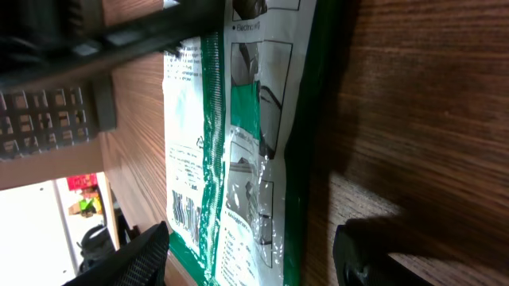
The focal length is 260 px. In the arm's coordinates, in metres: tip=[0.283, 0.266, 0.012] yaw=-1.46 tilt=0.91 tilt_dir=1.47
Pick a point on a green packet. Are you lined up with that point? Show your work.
Green packet: pixel (216, 179)
Where the gripper would land if lowered straight down: (283, 222)
Offset right in the image ≈ -0.060 m
Offset up in the image ≈ -0.002 m
Image right, in the arm's axes = (cos(yaw), sin(yaw)) = (cos(-1.46), sin(-1.46)) = (0.111, -0.994)
Image up, in the arm's axes = (-sin(yaw), cos(yaw)) = (0.994, 0.111)
Move = offset right × image right + offset up × image up = -0.060 × (0.111, -0.994) + (-0.002) × (0.994, 0.111) = (-0.009, 0.059) m
New position = tip + move = (0.283, 0.266) + (-0.009, 0.059) = (0.274, 0.325) m
Length of the move = √((-0.009)² + 0.059²) = 0.060 m
Lined up (within 0.02 m)? 0.060 ≥ 0.02, so no
